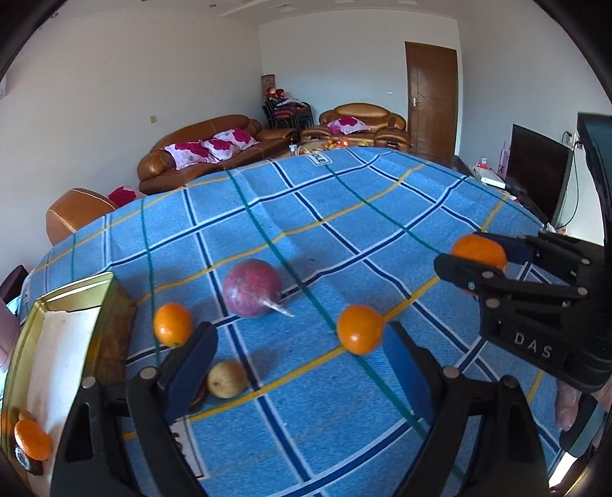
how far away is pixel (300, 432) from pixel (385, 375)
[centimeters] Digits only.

7.2

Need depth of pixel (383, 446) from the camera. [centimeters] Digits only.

10.6

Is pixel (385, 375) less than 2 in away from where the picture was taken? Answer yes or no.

No.

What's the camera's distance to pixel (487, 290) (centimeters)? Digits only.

9.0

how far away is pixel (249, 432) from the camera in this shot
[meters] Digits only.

0.123

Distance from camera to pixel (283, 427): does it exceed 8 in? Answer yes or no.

No.

